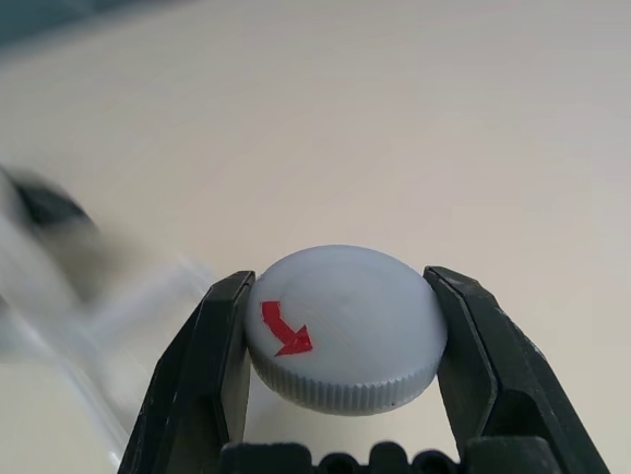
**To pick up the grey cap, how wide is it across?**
Approximately 4.9 cm

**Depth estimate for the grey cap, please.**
Approximately 10.3 cm

